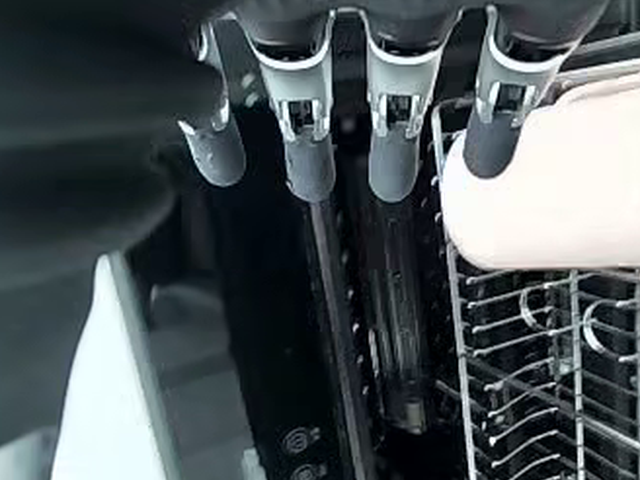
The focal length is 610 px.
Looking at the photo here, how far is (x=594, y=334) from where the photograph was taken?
1.401 ft

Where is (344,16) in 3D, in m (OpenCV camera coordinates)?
(0.013, -0.116, 0.326)

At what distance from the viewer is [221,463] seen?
325 millimetres

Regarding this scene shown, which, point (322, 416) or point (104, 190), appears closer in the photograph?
point (104, 190)

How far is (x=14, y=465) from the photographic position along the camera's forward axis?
0.308ft

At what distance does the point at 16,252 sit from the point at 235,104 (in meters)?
0.252

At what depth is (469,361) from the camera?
1.356 feet

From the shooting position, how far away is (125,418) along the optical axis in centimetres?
28.0

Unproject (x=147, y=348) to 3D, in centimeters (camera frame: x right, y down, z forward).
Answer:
(-8.2, 5.3, 29.4)

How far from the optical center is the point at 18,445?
3.55 inches

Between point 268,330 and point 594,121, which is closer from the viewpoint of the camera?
point 594,121

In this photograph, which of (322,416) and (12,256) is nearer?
(12,256)

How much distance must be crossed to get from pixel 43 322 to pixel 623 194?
0.220m

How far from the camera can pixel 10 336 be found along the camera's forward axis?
74 millimetres

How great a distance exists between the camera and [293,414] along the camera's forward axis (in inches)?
13.53

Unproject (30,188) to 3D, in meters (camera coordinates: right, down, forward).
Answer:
(-0.028, -0.005, 0.062)

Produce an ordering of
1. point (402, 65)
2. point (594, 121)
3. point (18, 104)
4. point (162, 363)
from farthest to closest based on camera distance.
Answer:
point (162, 363)
point (594, 121)
point (402, 65)
point (18, 104)

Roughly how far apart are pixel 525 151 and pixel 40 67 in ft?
0.810

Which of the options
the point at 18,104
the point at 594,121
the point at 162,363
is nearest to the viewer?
the point at 18,104

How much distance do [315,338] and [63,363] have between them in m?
0.263

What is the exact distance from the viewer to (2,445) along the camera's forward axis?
87 millimetres

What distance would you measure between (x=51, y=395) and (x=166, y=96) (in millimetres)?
49

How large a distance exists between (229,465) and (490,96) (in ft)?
0.851
